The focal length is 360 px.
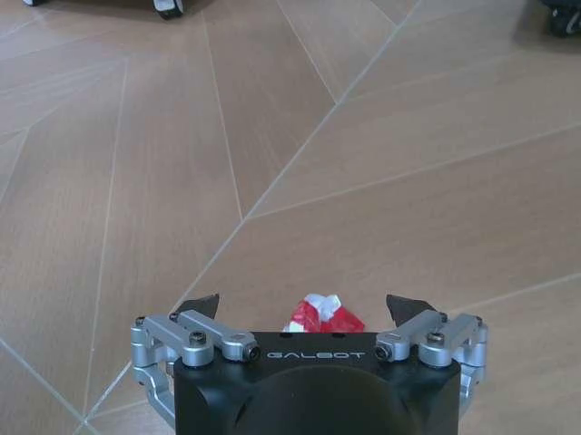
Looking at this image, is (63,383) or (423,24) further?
(423,24)

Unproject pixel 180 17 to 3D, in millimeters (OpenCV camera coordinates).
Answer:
(-201, -387, 671)

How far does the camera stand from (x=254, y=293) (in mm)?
291

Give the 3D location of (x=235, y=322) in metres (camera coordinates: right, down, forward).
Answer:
(-0.039, 0.080, 0.279)

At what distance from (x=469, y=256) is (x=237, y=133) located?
282mm

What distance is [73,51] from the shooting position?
659mm

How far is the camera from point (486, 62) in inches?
16.93

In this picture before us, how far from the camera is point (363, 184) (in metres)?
0.343

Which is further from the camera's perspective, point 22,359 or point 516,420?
point 22,359

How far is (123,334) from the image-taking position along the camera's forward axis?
288 millimetres

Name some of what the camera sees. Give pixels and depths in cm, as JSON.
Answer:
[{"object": "wood floor", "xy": [364, 163], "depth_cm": 35.9}]

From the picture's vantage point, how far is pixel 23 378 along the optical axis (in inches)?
11.01

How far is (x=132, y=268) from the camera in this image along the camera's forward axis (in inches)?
12.86

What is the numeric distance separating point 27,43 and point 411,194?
82.8 centimetres

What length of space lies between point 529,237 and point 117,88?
0.565 meters

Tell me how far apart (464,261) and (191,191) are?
267 mm

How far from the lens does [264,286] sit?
293 mm

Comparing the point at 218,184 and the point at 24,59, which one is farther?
the point at 24,59
